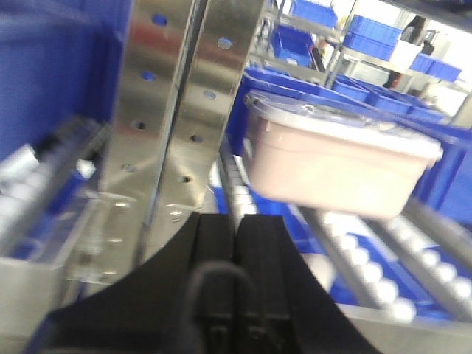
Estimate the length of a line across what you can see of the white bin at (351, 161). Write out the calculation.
Physical span ≈ 27.8 cm
Edge pixels: (246, 139), (420, 176)
Span in pixels = √((420 - 246)² + (176 - 139)²) = 178 px
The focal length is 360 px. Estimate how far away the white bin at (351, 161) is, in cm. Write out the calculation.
Depth = focal length · physical span / span in pixels = 360 · 27.8 / 178 = 56.2 cm
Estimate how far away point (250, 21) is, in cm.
31.1
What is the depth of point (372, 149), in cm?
54.0
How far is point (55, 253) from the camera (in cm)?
28.7
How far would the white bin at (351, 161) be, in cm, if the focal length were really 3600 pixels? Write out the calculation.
Depth = focal length · physical span / span in pixels = 3600 · 27.8 / 178 = 562.2 cm
